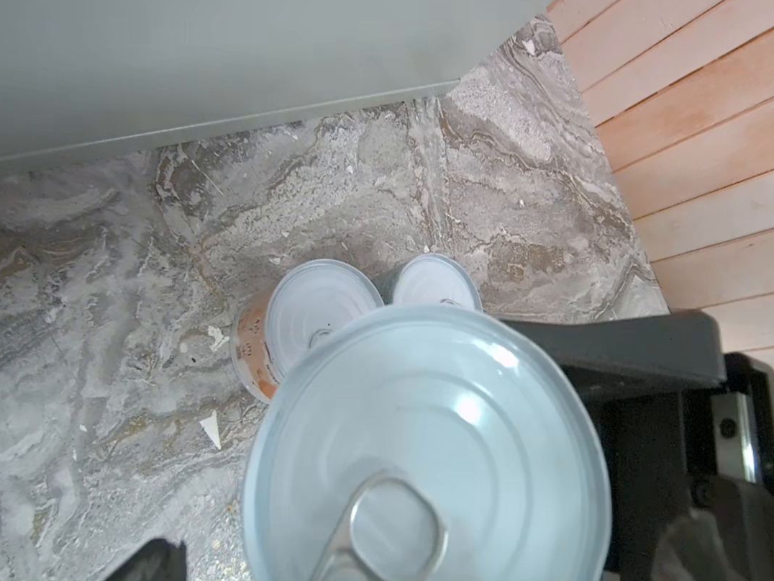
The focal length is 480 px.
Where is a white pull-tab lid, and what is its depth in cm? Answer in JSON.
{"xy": [425, 504], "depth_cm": 9.8}
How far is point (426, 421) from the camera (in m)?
0.10
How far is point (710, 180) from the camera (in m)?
0.62
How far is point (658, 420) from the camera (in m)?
0.16
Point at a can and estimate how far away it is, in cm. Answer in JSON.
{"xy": [430, 278], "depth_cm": 31.6}
